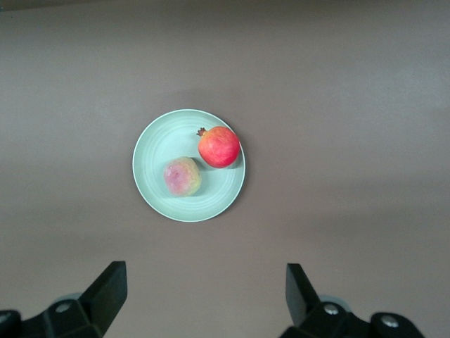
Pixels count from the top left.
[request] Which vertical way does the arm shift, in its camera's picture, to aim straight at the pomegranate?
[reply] Up
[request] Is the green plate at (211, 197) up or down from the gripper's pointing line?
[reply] Down
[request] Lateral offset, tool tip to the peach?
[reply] 2.6 inches left
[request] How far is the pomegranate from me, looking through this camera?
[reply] 19.1 inches
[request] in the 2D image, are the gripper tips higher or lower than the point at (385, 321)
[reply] Higher
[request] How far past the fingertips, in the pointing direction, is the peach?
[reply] 13.6 inches
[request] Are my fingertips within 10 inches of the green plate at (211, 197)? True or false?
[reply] False
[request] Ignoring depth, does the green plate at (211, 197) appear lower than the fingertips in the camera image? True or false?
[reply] False
